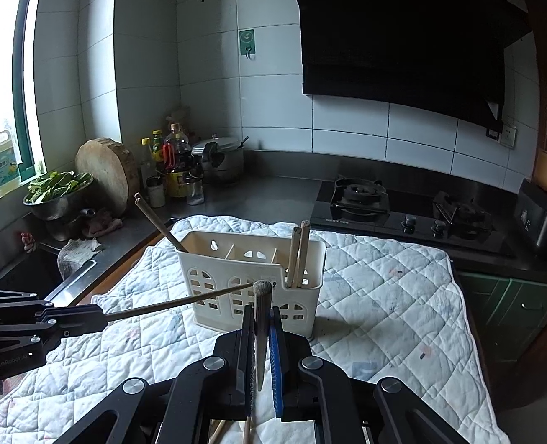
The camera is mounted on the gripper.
From the camera's point of view, is the surface at column 87, row 102 more than 1500 mm away?
A: Yes B: No
B
From the camera's point of view, is the surface at column 146, row 373 more than 100 mm away?
A: Yes B: No
A
From the camera's point of view, is the surface at column 376, row 155 more than 400 mm away?
A: No B: Yes
B
From the camera's point of view, is the surface at column 418, row 377 more than 460 mm away?
A: Yes B: No
B
From the camera's point of view, is the surface at column 285, row 114 more than 1600 mm away?
A: Yes B: No
B
From the camera's point of view, is the surface at column 48, row 214 more than 300 mm away?
A: No B: Yes
B
